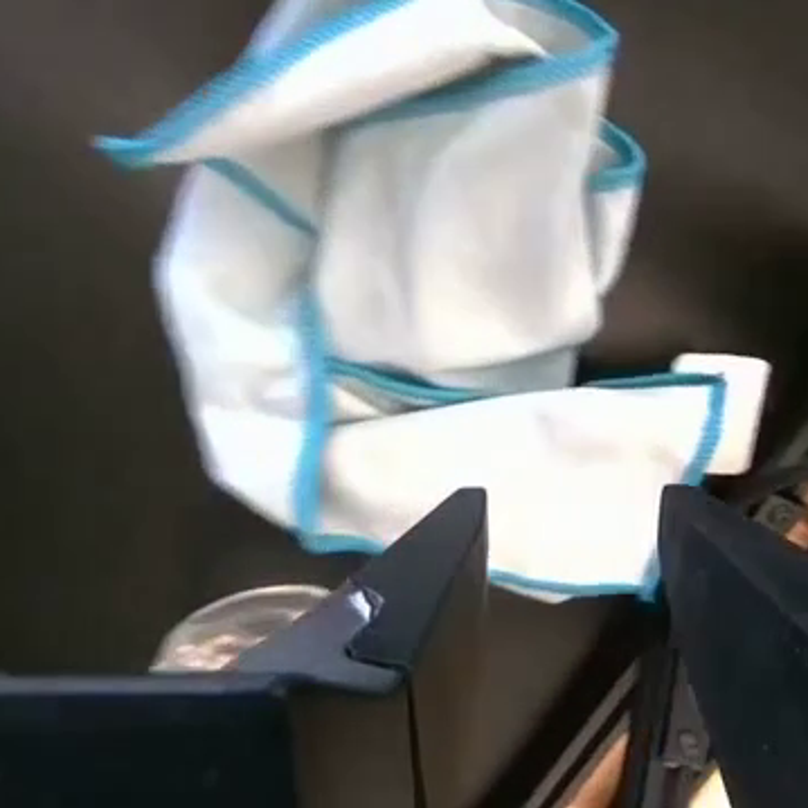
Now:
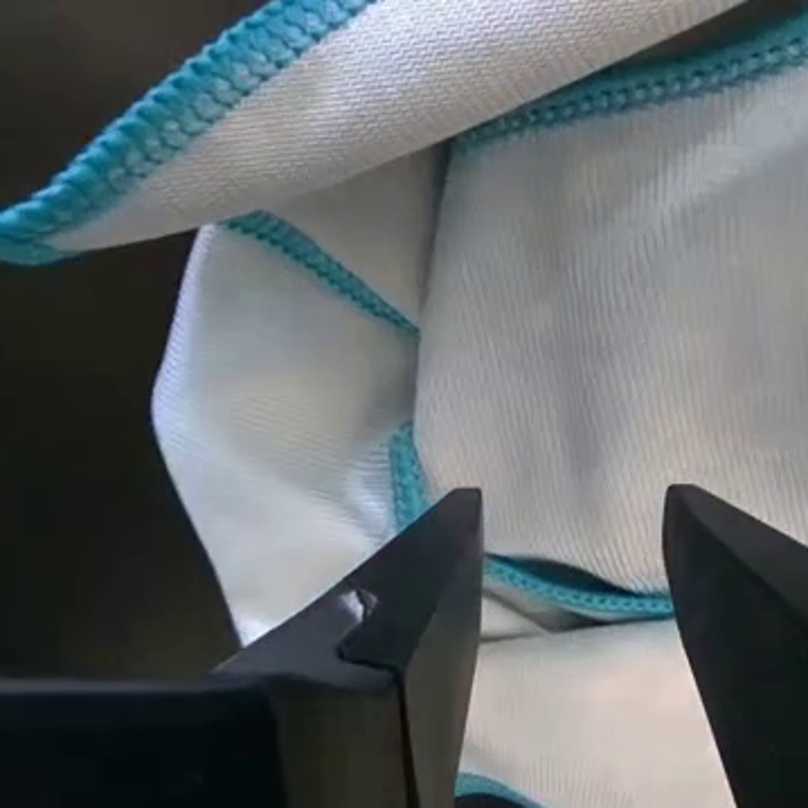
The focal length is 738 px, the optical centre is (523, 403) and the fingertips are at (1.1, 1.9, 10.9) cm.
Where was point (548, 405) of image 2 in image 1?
[390, 277]
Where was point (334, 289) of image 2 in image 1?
[269, 206]
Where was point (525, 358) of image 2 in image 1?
[377, 250]
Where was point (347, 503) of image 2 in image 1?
[275, 335]
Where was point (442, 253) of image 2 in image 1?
[331, 189]
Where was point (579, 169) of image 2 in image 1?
[402, 147]
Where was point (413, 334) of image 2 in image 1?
[314, 234]
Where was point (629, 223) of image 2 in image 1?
[428, 175]
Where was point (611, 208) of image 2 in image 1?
[419, 166]
